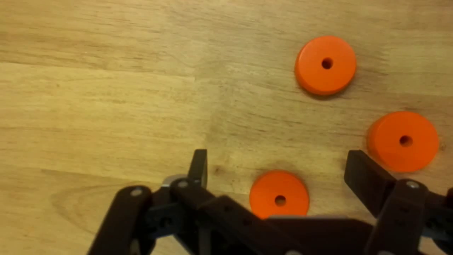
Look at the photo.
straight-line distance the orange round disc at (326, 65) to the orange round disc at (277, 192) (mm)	86
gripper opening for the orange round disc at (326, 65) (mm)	36
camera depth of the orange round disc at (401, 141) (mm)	160
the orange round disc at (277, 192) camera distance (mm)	161
